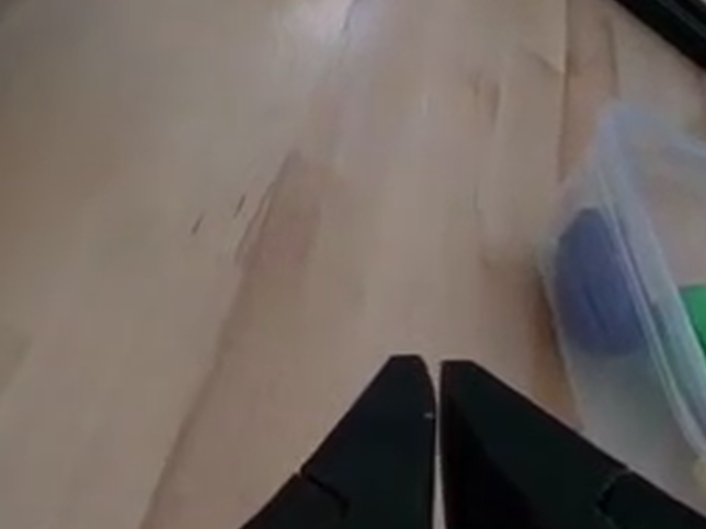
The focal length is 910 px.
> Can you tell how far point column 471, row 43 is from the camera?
Close to 0.506 meters.
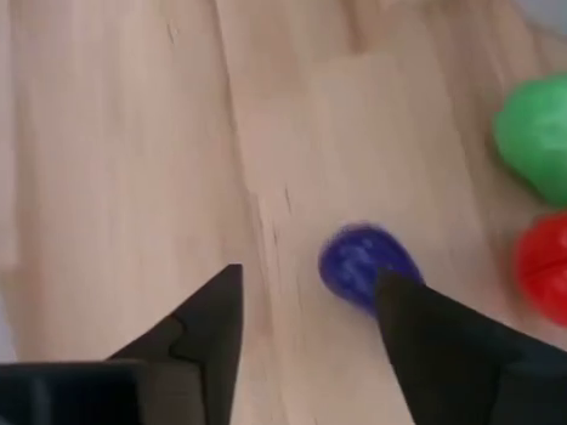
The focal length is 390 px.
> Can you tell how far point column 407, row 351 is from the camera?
Close to 0.088 meters.
